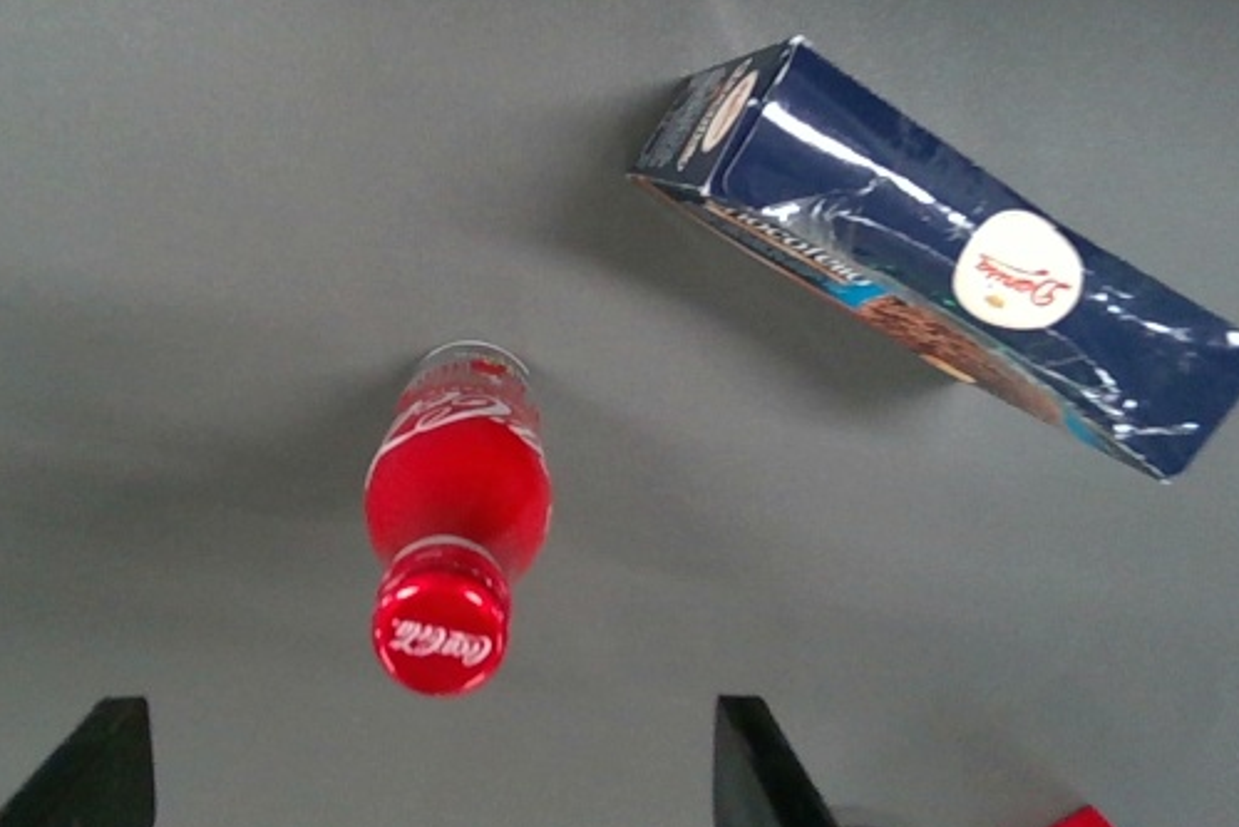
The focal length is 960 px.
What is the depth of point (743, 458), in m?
0.38
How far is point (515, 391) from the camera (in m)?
0.32
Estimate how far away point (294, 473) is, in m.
0.38
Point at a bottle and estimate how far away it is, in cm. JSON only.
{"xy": [458, 478], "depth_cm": 24.3}
